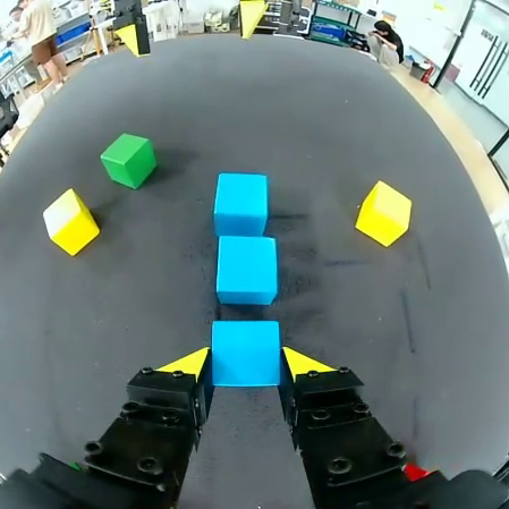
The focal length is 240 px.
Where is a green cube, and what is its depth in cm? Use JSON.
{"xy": [129, 159], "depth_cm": 14.3}
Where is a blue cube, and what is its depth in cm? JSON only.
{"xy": [245, 346], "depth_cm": 10.3}
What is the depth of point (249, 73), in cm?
25.0
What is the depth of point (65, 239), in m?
0.127
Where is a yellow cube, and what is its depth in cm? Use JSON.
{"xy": [384, 215], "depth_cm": 14.1}
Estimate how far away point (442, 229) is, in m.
0.177
